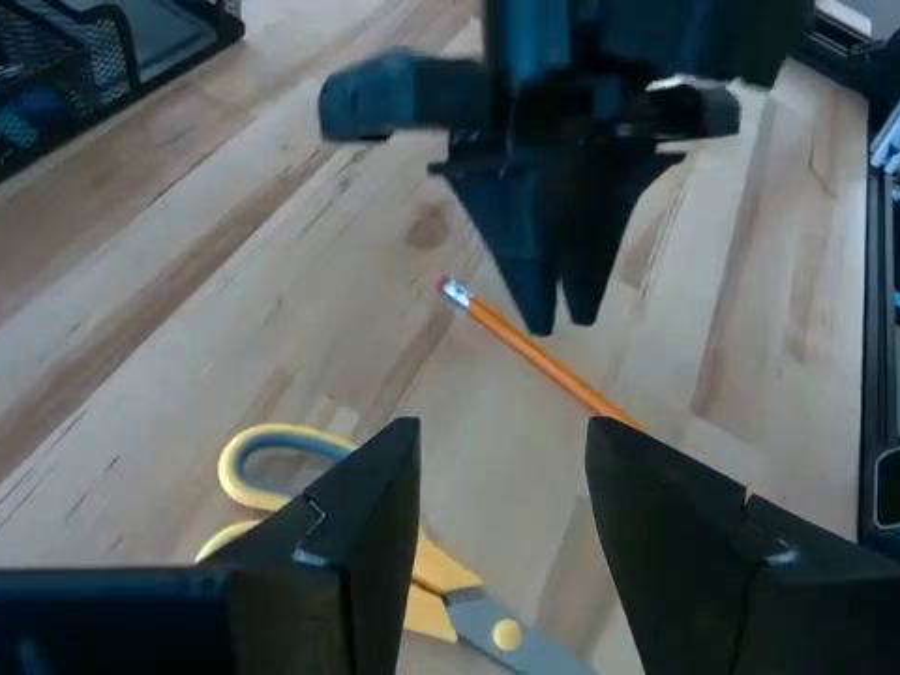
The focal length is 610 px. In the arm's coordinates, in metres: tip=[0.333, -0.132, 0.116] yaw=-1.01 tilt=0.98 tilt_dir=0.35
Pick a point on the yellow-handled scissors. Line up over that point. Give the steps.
Yellow-handled scissors: at (452, 615)
Going straight down, the gripper lands at: (375, 605)
Error right in the image: about 0.027 m
Error up in the image: about -0.004 m
Image right, in the arm's axes = (cos(yaw), sin(yaw)) = (cos(-1.01), sin(-1.01)) = (0.532, -0.847)
Image up, in the arm's axes = (-sin(yaw), cos(yaw)) = (0.847, 0.532)
Move = error right * image right + error up * image up = 0.027 * (0.532, -0.847) + (-0.004) * (0.847, 0.532) = (0.011, -0.025) m
New position = tip + move = (0.333, -0.132) + (0.011, -0.025) = (0.344, -0.157) m
Length of the move = sqrt(0.011^2 + (-0.025)^2) = 0.027 m
Lined up already (within 0.02 m)? 0.027 >= 0.02, so no
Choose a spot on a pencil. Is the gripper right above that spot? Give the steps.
Pencil: at (458, 293)
Going straight down, the gripper lands at: (375, 605)
Error right in the image: about 0.029 m
Error up in the image: about 0.145 m
Image right, in the arm's axes = (cos(yaw), sin(yaw)) = (cos(-1.01), sin(-1.01)) = (0.532, -0.847)
Image up, in the arm's axes = (-sin(yaw), cos(yaw)) = (0.847, 0.532)
Move = error right * image right + error up * image up = 0.029 * (0.532, -0.847) + 0.145 * (0.847, 0.532) = (0.138, 0.053) m
New position = tip + move = (0.333, -0.132) + (0.138, 0.053) = (0.471, -0.079) m
Length of the move = sqrt(0.138^2 + 0.053^2) = 0.148 m
Lined up (within 0.02 m)? 0.148 >= 0.02, so no
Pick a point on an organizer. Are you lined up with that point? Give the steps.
Organizer: at (87, 72)
Going straight down, the gripper lands at: (375, 605)
Error right in the image: about -0.157 m
Error up in the image: about 0.211 m
Image right, in the arm's axes = (cos(yaw), sin(yaw)) = (cos(-1.01), sin(-1.01)) = (0.532, -0.847)
Image up, in the arm's axes = (-sin(yaw), cos(yaw)) = (0.847, 0.532)
Move = error right * image right + error up * image up = -0.157 * (0.532, -0.847) + 0.211 * (0.847, 0.532) = (0.095, 0.245) m
New position = tip + move = (0.333, -0.132) + (0.095, 0.245) = (0.428, 0.113) m
Length of the move = sqrt(0.095^2 + 0.245^2) = 0.263 m
Lined up (within 0.02 m)? 0.263 >= 0.02, so no
